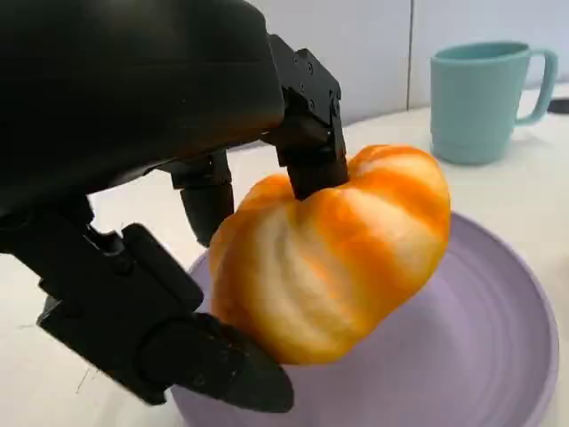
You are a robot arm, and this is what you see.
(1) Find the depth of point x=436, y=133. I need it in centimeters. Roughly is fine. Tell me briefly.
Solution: Point x=436, y=133 is at a depth of 37 cm.
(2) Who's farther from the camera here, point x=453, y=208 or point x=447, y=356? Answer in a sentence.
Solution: Of the two, point x=453, y=208 and point x=447, y=356, the farther is point x=453, y=208.
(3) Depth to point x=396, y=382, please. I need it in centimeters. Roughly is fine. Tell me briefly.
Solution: The picture puts point x=396, y=382 at a depth of 18 cm.
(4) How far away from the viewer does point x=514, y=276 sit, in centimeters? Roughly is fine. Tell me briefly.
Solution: The camera's distance to point x=514, y=276 comes out to 20 cm.
